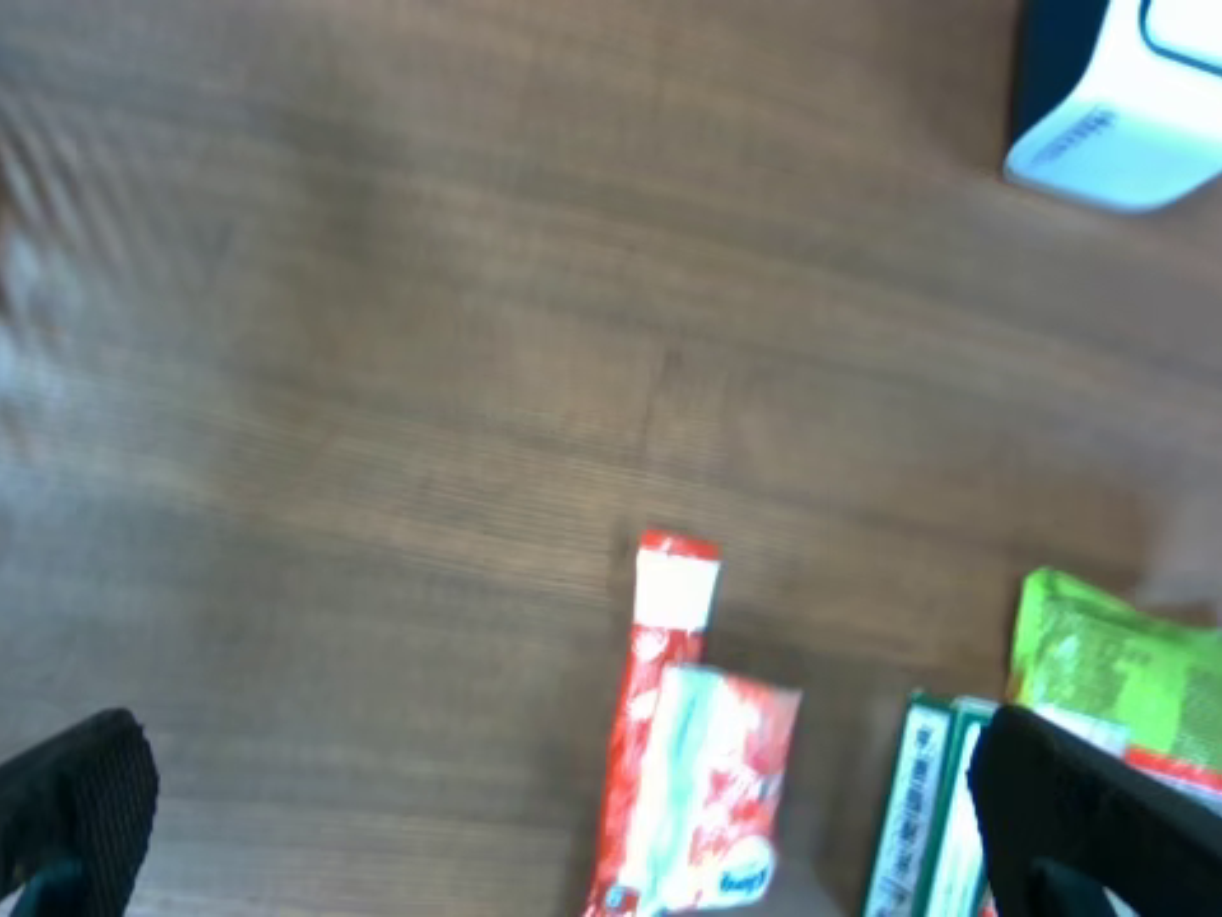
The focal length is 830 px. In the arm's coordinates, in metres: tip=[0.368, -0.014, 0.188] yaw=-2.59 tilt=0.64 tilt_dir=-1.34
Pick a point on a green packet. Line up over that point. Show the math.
Green packet: pixel (1144, 683)
Going straight down, the gripper lands at: (433, 637)
Gap right in the picture ≈ 0.274 m
Gap up in the picture ≈ -0.018 m
Picture right, in the arm's axes = (cos(yaw), sin(yaw)) = (cos(-2.59), sin(-2.59)) = (-0.852, -0.524)
Picture up, in the arm's axes = (-sin(yaw), cos(yaw)) = (0.524, -0.852)
Move = gap right * picture right + gap up * picture up = 0.274 * (-0.852, -0.524) + (-0.018) * (0.524, -0.852) = (-0.243, -0.128) m
Goal = tip + move = (0.368, -0.014) + (-0.243, -0.128) = (0.125, -0.142) m
Distance to move = sqrt((-0.243)^2 + (-0.128)^2) = 0.275 m
Already lined up (within 0.02 m)? 0.275 >= 0.02, so no
